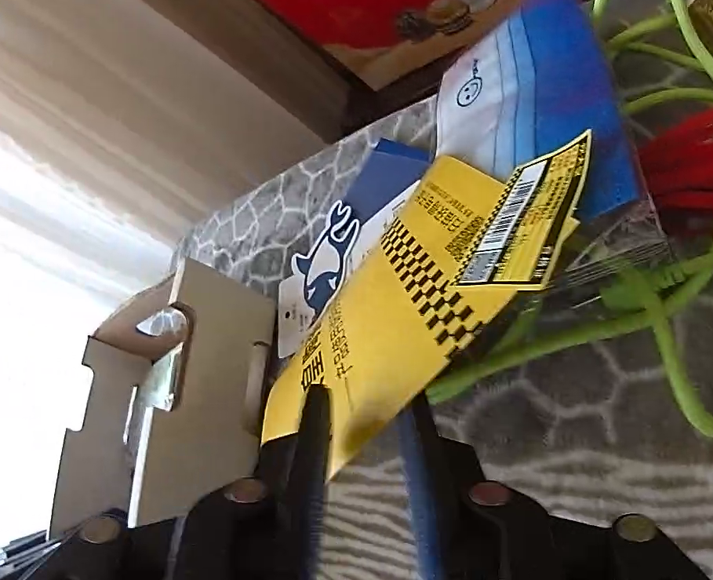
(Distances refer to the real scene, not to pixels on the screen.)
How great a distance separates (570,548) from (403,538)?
0.111 meters

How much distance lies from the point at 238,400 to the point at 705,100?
246 mm

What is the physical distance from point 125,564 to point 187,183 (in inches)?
19.45

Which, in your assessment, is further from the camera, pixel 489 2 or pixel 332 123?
pixel 332 123

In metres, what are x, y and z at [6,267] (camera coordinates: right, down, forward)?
(-0.392, -0.022, 0.437)

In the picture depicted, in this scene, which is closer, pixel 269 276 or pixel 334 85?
pixel 269 276

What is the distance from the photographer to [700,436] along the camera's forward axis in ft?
0.357

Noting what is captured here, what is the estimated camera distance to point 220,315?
234 mm

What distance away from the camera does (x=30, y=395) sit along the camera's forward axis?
0.478 m

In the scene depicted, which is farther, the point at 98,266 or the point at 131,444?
the point at 98,266

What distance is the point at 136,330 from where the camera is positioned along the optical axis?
0.324 metres

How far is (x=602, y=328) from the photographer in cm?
13.6

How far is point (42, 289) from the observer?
18.57 inches

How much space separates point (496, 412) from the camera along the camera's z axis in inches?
6.32

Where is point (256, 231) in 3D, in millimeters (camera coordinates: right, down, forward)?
(-71, -41, 333)

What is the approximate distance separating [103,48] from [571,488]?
558 millimetres

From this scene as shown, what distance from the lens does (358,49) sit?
587 millimetres

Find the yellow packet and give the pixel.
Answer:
(398, 326)

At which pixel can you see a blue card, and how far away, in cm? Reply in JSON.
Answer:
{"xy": [351, 240], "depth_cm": 23.6}
